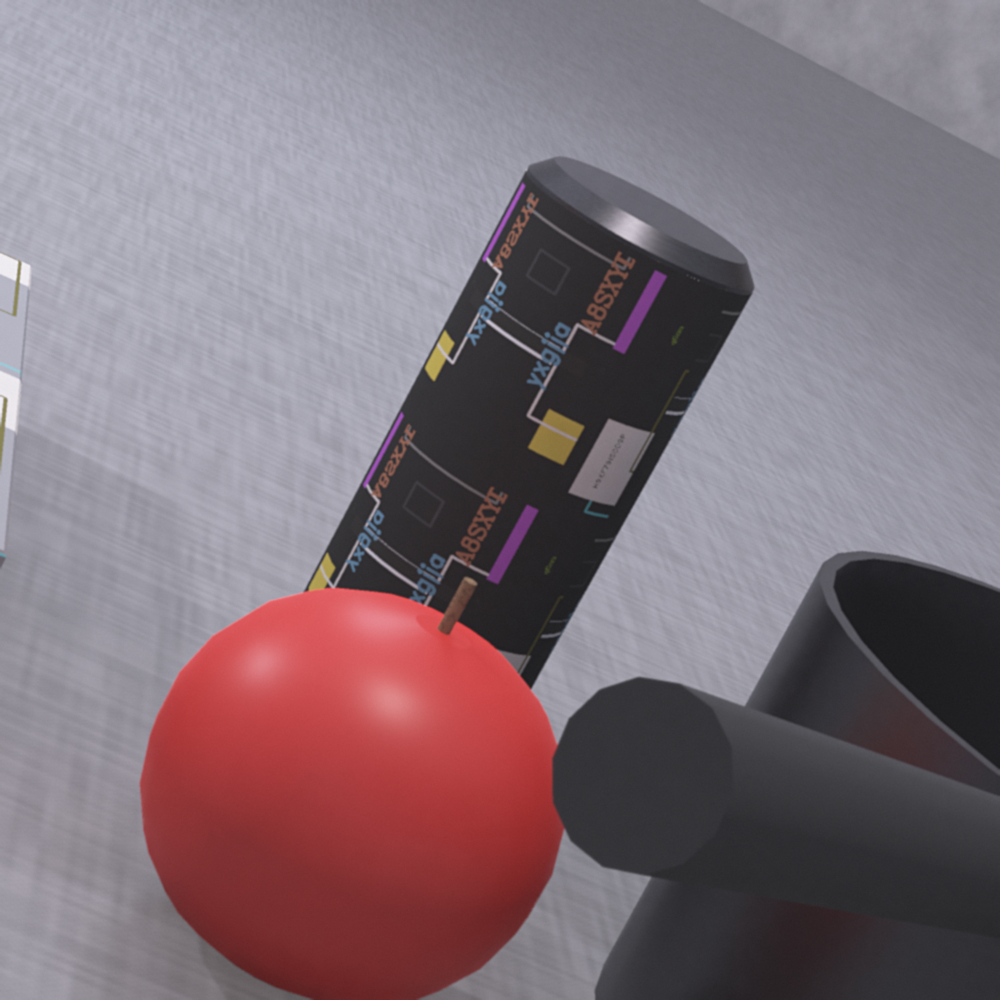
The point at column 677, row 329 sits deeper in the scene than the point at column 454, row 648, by 8 cm.
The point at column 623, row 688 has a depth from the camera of 30 cm.
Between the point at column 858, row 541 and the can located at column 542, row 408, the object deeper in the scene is the point at column 858, row 541.
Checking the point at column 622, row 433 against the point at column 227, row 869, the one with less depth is the point at column 227, row 869.
